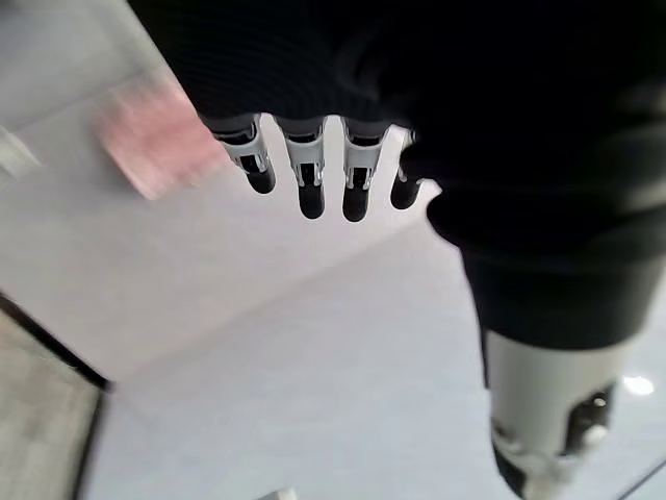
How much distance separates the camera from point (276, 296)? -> 124.5 cm.
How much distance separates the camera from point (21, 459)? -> 78.8 cm.
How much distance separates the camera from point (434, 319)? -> 94.1 cm.
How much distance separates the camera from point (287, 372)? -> 92.4 cm.
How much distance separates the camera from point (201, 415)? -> 87.1 cm.
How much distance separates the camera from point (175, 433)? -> 84.1 cm.
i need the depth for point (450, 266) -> 111.9 cm.
